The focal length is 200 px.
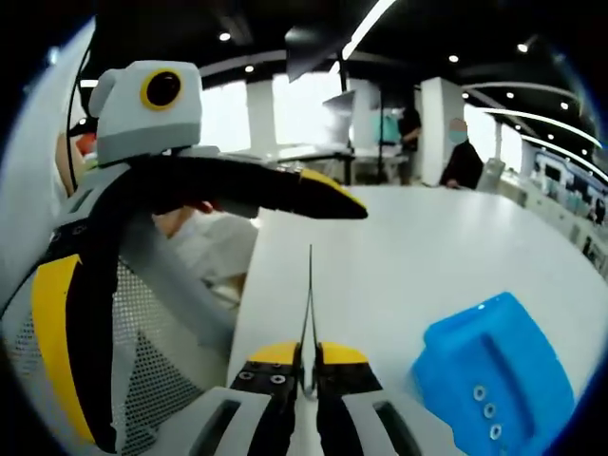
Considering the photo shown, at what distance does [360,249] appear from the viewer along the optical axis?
0.308 m

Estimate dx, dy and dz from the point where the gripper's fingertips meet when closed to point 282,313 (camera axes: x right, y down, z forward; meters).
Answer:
(-0.029, 0.014, 0.079)

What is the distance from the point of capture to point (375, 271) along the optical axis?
258 mm

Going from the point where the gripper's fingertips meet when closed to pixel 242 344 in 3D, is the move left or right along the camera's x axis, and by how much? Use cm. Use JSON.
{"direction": "left", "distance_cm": 6.5}

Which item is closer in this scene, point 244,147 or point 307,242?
point 307,242

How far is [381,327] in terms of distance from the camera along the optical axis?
17.9 cm

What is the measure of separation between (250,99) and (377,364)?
409.5 cm

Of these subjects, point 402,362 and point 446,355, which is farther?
point 402,362

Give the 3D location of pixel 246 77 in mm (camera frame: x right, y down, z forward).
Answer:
(-1119, -3098, 2683)

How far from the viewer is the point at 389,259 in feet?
0.915

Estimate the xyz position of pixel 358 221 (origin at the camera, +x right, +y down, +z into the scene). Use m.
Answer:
(0.106, -0.043, 0.399)

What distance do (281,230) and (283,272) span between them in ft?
0.425

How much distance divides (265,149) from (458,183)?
325.4 centimetres

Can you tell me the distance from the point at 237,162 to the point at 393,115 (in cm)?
185.4

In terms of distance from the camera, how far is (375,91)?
4.413ft

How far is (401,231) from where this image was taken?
1.170 ft

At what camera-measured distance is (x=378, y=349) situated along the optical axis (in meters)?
0.158

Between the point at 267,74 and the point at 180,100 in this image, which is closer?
the point at 180,100

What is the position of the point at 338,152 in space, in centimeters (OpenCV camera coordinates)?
(11.0, -31.0, 63.2)

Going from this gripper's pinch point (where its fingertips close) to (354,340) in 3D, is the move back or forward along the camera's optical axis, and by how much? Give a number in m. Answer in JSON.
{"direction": "forward", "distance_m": 0.044}

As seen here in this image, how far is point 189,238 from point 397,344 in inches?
33.73

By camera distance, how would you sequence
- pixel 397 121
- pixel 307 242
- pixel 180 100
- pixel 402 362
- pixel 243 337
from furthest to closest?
pixel 397 121 → pixel 307 242 → pixel 243 337 → pixel 402 362 → pixel 180 100

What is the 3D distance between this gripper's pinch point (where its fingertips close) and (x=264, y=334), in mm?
76

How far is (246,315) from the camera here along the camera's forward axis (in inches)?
7.97

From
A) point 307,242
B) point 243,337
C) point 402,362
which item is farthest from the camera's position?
point 307,242

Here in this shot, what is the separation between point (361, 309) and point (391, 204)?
0.371 meters

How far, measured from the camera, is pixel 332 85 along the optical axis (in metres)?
2.885
